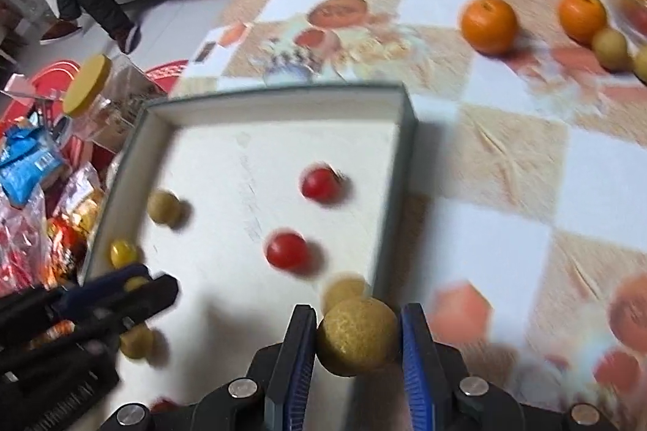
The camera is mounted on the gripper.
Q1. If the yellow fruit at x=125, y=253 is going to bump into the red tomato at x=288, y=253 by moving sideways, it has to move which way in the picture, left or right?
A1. Right

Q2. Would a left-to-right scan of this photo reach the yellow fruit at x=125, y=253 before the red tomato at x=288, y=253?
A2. Yes

